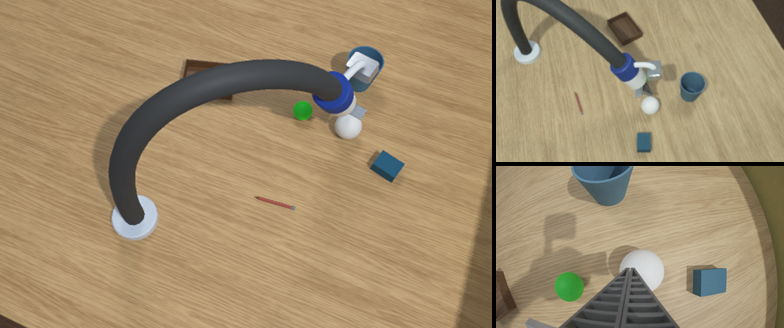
Query: Measure the straight-line distance from the cup at 606,188 to the ball at 645,266.
Result: 3.9 inches.
Query: If you measured from the camera, would the block at 709,281 or the cup at 606,188 be closer?
Result: The cup.
Query: Compute the depth of the ball at 645,266 in camera coordinates.
Result: 5.3 inches.
